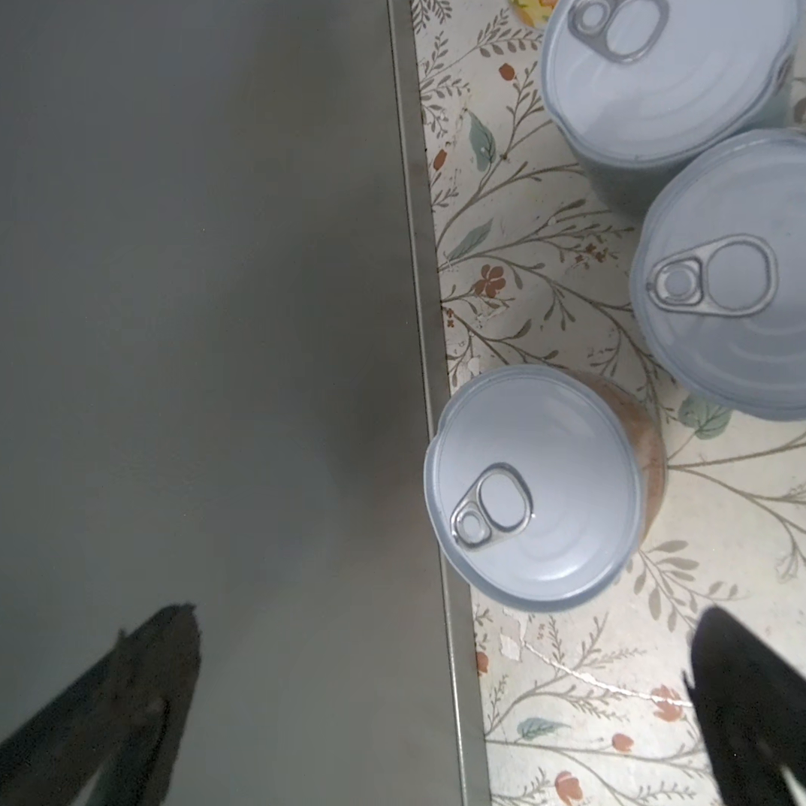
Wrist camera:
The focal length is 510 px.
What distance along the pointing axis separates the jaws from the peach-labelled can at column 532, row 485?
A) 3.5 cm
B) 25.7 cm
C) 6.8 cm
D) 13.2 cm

C

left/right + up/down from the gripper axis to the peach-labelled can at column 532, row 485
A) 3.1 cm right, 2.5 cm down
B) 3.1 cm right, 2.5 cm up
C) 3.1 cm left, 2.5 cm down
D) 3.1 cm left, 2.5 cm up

A

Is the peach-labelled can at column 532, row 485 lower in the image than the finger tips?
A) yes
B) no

B

